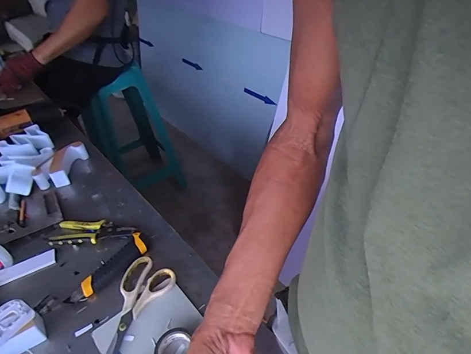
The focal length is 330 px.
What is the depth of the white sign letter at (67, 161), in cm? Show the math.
Edge pixels: (82, 142), (53, 182)
Real span parallel to the image plane ≈ 12.0 cm
Span in pixels = √((82 - 53)² + (182 - 142)²) = 49 px
Distance from the camera = focal length × real span / span in pixels = 330 × 12.0 / 49 = 80.8 cm
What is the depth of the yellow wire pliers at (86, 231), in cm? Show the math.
Edge pixels: (50, 236), (135, 233)
Real span parallel to the image plane ≈ 16.5 cm
Span in pixels = √((135 - 50)² + (236 - 233)²) = 85 px
Distance from the camera = focal length × real span / span in pixels = 330 × 16.5 / 85 = 64.1 cm
